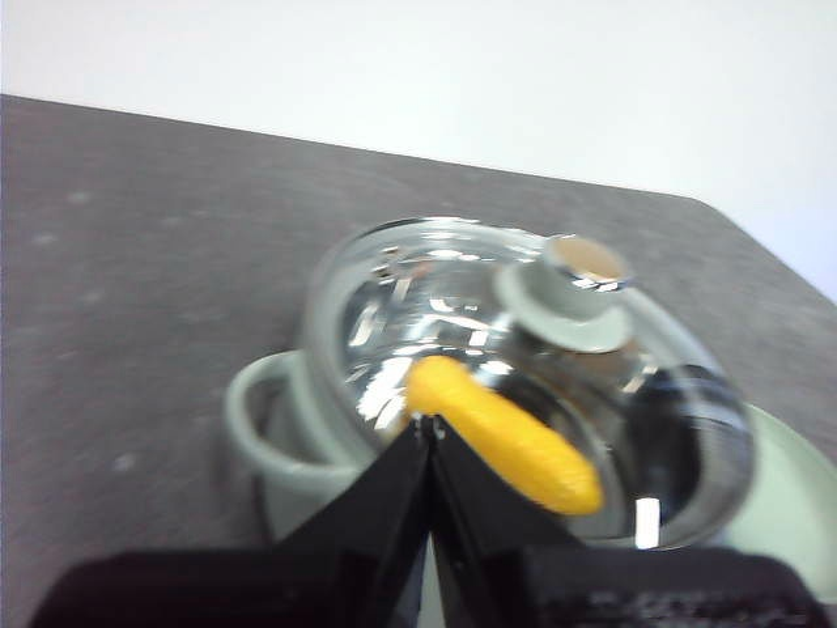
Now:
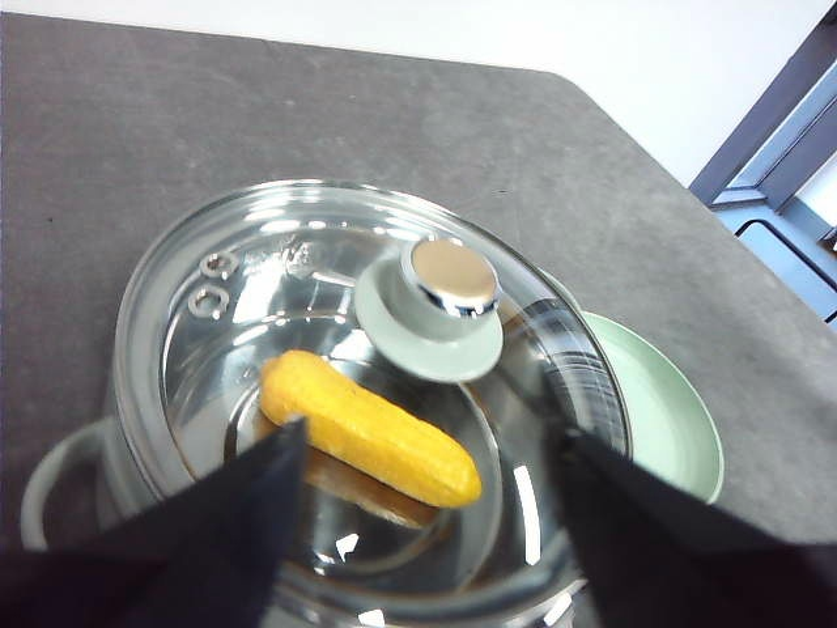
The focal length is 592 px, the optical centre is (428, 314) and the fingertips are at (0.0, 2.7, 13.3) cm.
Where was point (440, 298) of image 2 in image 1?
[576, 275]
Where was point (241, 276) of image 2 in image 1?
[403, 296]
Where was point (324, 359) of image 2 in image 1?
[464, 367]
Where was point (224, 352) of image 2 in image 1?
[385, 357]
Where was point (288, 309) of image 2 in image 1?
[438, 337]
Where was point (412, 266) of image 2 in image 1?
[553, 251]
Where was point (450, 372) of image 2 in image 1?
[579, 344]
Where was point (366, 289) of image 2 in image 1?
[513, 282]
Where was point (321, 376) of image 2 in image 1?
[460, 376]
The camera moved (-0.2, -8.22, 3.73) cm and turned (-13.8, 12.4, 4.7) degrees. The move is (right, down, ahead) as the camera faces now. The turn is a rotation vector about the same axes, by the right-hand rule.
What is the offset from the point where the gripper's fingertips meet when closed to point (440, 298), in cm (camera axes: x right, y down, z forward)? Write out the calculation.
Same point in image 1: (576, 275)
Lens distortion: small
With the camera's turn undone = (576, 275) rotated by (13.8, -12.4, -4.7) degrees = (439, 122)
Parallax in y = 122 - 298 = -176 px
Pixels from centre = 122 - 314 = -192 px
Depth = (focal length * move down - pixels from centre * move ahead) / parallax = (592 * (-8.22) - (-192) * 3.73) / (-176) = (-4866.24 - (-716.16)) / (-176) = -4150.08 / (-176) = 23.6 cm
Right of the camera = (x - centre x) * depth / focal length = (440 - 428) * 23.6 / 592 = 0.5 cm
Down from the camera = (y - centre y) * depth / focal length = (298 - 314) * 23.6 / 592 = -0.6 cm
From the fingertips = (right, down, depth) - fingertips = (0.5, -0.6, 23.6) - (0.0, 2.7, 13.3) = (0.5, -3.3, 10.3) cm
Is that point where the fingertips would close? no
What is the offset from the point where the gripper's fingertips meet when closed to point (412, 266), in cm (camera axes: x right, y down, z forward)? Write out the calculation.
Same point in image 1: (553, 251)
Lens distortion: small
With the camera's turn undone = (553, 251) rotated by (13.8, -12.4, -4.7) degrees = (414, 97)
Parallax in y = 97 - 266 = -169 px
Pixels from centre = 97 - 314 = -217 px
Depth = (focal length * move down - pixels from centre * move ahead) / parallax = (592 * (-8.22) - (-217) * 3.73) / (-169) = (-4866.24 - (-809.41)) / (-169) = -4056.83 / (-169) = 24.0 cm
Right of the camera = (x - centre x) * depth / focal length = (412 - 428) * 24.0 / 592 = -0.6 cm
Down from the camera = (y - centre y) * depth / focal length = (266 - 314) * 24.0 / 592 = -1.9 cm
From the fingertips = (right, down, depth) - fingertips = (-0.6, -1.9, 24.0) - (0.0, 2.7, 13.3) = (-0.6, -4.6, 10.7) cm
Is that point where the fingertips would close? no
